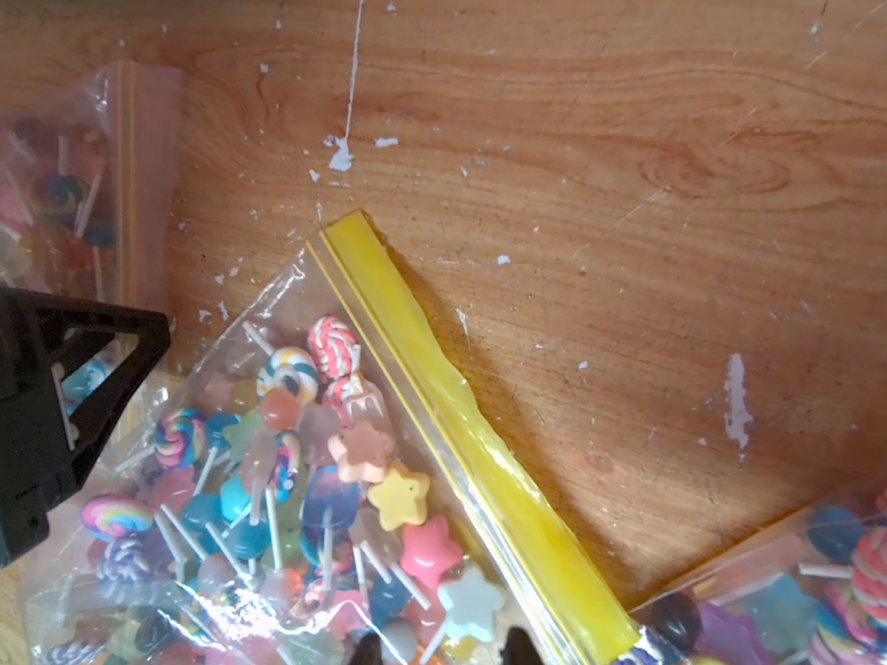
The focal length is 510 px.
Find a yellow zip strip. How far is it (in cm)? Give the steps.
Pixel: (560, 579)
Edges: (324, 230), (609, 662)
Apparent size = sqrt((609 - 324)**2 + (662 - 230)**2) = 518 px
Physical size ~ 17.7 cm
Depth = focal length * physical size / apparent size = 510 * 17.7 / 518 = 17.4 cm
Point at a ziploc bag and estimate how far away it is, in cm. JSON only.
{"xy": [198, 624], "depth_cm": 20.0}
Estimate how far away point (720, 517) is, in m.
0.168
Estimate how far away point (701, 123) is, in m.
0.175
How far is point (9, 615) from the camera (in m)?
0.266
